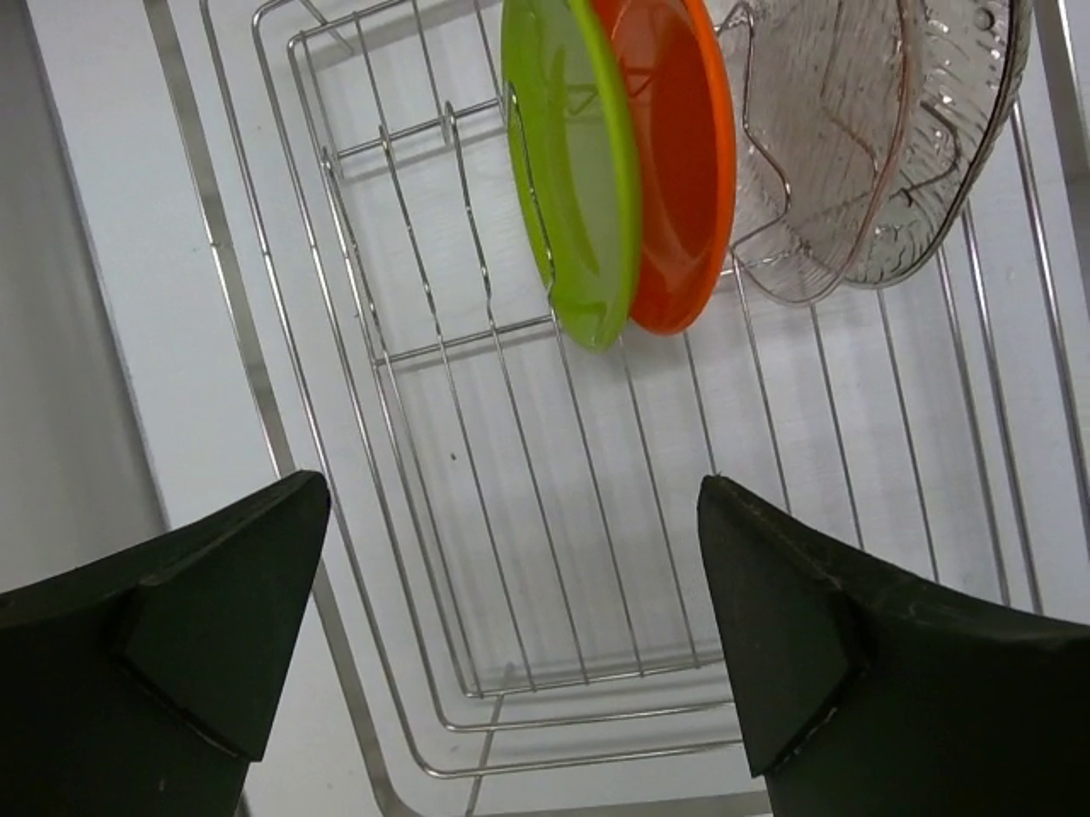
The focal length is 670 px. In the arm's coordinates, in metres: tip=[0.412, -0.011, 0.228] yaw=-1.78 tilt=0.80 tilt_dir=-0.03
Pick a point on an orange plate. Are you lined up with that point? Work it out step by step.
Orange plate: at (678, 179)
Where the gripper would land if lowered straight down: (597, 405)
Offset right in the picture ≈ 0.039 m
Offset up in the picture ≈ 0.087 m
Picture right, in the arm's axes = (cos(yaw), sin(yaw)) = (cos(-1.78), sin(-1.78)) = (-0.208, -0.978)
Picture up, in the arm's axes = (-sin(yaw), cos(yaw)) = (0.978, -0.208)
Move = offset right · picture right + offset up · picture up = 0.039 · (-0.208, -0.978) + 0.087 · (0.978, -0.208) = (0.077, -0.056) m
Target = tip + move = (0.412, -0.011) + (0.077, -0.056) = (0.489, -0.067) m
Length of the move = √(0.077² + (-0.056)²) = 0.095 m
Lined up (within 0.02 m)? 0.095 ≥ 0.02, so no
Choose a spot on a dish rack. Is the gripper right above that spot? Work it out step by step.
Dish rack: at (520, 599)
Where the gripper would land if lowered straight down: (597, 405)
Offset right in the picture ≈ -0.044 m
Offset up in the picture ≈ -0.113 m
Picture right, in the arm's axes = (cos(yaw), sin(yaw)) = (cos(-1.78), sin(-1.78)) = (-0.208, -0.978)
Picture up, in the arm's axes = (-sin(yaw), cos(yaw)) = (0.978, -0.208)
Move = offset right · picture right + offset up · picture up = -0.044 · (-0.208, -0.978) + (-0.113) · (0.978, -0.208) = (-0.101, 0.067) m
Target = tip + move = (0.412, -0.011) + (-0.101, 0.067) = (0.311, 0.056) m
Length of the move = √((-0.101)² + 0.067²) = 0.121 m
Lined up (within 0.02 m)? 0.121 ≥ 0.02, so no
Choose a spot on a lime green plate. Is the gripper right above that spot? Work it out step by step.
Lime green plate: at (562, 72)
Where the gripper would land if lowered straight down: (597, 405)
Offset right in the picture ≈ -0.001 m
Offset up in the picture ≈ 0.126 m
Picture right, in the arm's axes = (cos(yaw), sin(yaw)) = (cos(-1.78), sin(-1.78)) = (-0.208, -0.978)
Picture up, in the arm's axes = (-sin(yaw), cos(yaw)) = (0.978, -0.208)
Move = offset right · picture right + offset up · picture up = -0.001 · (-0.208, -0.978) + 0.126 · (0.978, -0.208) = (0.123, -0.025) m
Target = tip + move = (0.412, -0.011) + (0.123, -0.025) = (0.535, -0.036) m
Length of the move = √(0.123² + (-0.025)²) = 0.126 m
Lined up (within 0.02 m)? 0.126 ≥ 0.02, so no
